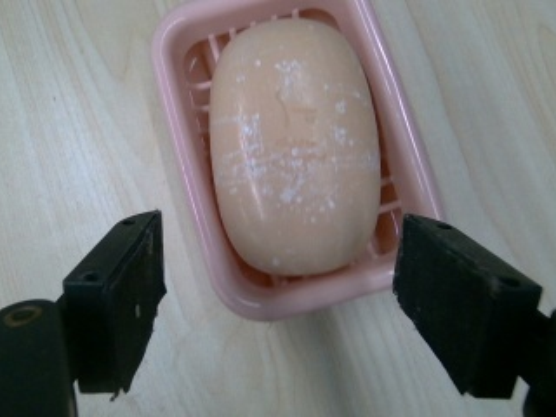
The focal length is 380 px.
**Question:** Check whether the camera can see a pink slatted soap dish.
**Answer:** Yep

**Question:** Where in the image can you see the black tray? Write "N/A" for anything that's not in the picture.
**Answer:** N/A

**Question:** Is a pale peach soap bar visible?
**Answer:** Yep

